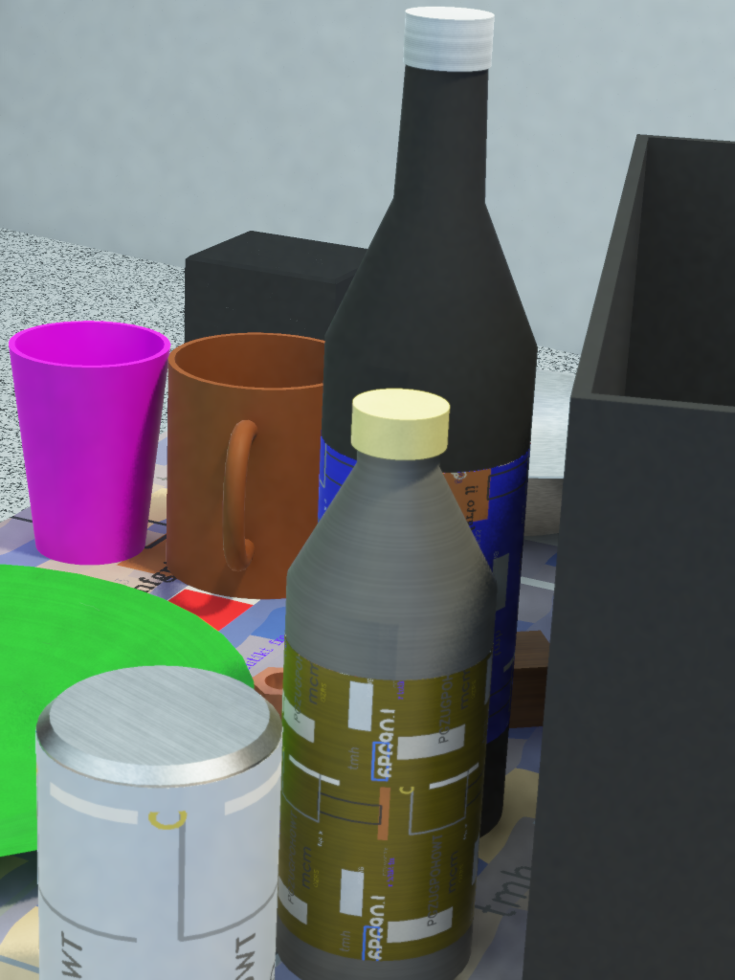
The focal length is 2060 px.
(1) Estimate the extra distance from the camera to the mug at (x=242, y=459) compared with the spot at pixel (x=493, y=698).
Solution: 16.2 centimeters
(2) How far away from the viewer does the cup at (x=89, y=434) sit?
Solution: 97.3 centimeters
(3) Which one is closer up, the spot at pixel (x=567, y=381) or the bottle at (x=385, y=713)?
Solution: the bottle at (x=385, y=713)
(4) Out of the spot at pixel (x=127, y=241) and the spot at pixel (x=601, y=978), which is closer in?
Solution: the spot at pixel (x=601, y=978)
